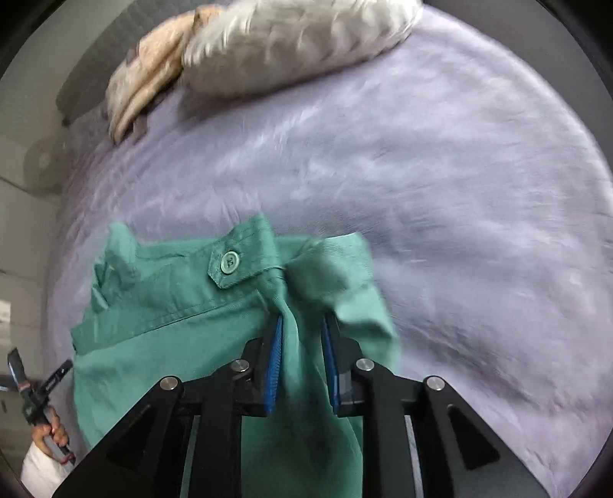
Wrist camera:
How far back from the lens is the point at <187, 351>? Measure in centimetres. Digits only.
14.3
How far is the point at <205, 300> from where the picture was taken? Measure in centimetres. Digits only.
14.7
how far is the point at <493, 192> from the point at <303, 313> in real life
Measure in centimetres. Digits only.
16.1
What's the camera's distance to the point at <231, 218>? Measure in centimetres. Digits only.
20.4
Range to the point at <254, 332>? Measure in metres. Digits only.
0.130
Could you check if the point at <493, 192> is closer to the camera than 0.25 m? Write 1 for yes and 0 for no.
1
